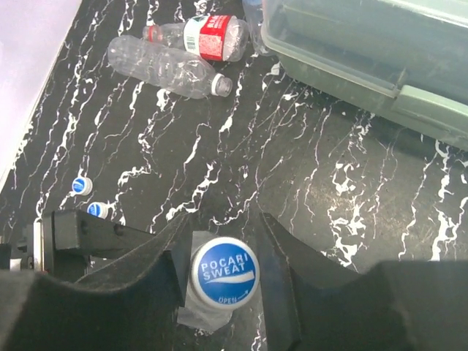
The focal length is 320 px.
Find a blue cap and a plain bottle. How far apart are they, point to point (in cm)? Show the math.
Blue cap: at (224, 265), depth: about 12.4 cm
Plain bottle: at (167, 34), depth: about 48.8 cm
Offset across the image: about 27.3 cm
Depth offset = 48.8 - 12.4 = 36.4 cm
Straight-line distance = sqrt(offset across the image^2 + depth offset^2) = sqrt(27.3^2 + 36.4^2) = 45.5 cm
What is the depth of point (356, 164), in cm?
42.5
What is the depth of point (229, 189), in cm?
47.2
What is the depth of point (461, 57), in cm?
25.0
